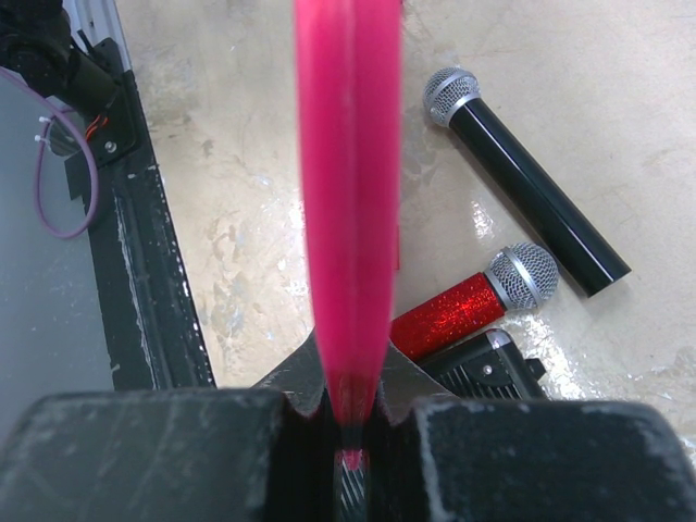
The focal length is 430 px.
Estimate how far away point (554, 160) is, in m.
0.36
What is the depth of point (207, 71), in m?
0.52
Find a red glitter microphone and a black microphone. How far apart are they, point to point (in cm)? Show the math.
Red glitter microphone: at (520, 277), depth: about 30.4 cm
Black microphone: at (452, 102), depth: about 36.2 cm
Offset in the image plane: about 15.1 cm
Depth offset = 36.2 - 30.4 = 5.8 cm
Distance = sqrt(offset in the image plane^2 + depth offset^2) = sqrt(15.1^2 + 5.8^2) = 16.2 cm
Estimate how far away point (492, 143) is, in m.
0.35
